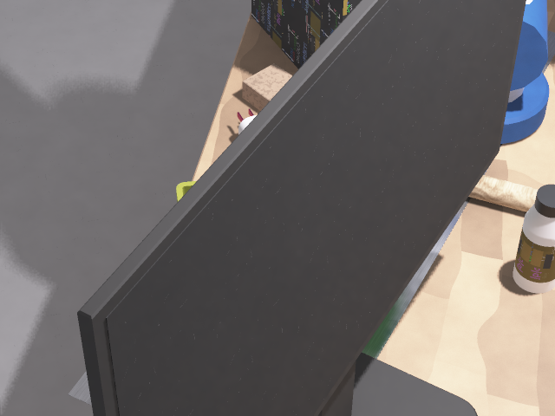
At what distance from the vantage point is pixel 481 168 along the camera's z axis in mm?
1096

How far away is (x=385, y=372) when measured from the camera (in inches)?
44.18

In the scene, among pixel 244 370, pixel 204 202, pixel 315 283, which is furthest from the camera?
pixel 315 283

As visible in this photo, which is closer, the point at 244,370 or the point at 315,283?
the point at 244,370

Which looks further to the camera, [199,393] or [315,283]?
[315,283]

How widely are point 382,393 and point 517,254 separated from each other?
19.9 centimetres

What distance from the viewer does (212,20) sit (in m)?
2.513

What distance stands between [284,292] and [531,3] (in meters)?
0.613

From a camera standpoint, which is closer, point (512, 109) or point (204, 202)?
point (204, 202)

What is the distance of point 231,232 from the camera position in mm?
657

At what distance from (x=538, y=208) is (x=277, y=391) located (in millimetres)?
409

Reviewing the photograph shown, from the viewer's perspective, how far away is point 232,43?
2.462 meters

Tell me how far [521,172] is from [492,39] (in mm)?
372

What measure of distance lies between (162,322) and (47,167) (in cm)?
163.4

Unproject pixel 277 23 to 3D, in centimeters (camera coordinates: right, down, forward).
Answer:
(0.0, -20.7, 143.9)

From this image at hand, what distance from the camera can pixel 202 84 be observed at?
2376 mm

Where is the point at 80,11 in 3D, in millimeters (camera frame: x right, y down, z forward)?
(-390, -388, 2529)

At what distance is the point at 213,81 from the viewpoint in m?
2.381

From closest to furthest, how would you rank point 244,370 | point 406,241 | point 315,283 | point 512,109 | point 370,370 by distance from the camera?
point 244,370 < point 315,283 < point 406,241 < point 370,370 < point 512,109

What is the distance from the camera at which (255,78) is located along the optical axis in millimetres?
1379

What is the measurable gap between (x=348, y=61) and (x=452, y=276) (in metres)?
0.539

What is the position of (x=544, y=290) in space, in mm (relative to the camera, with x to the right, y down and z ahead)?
(250, 78, 1200)

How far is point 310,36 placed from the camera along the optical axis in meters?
1.370
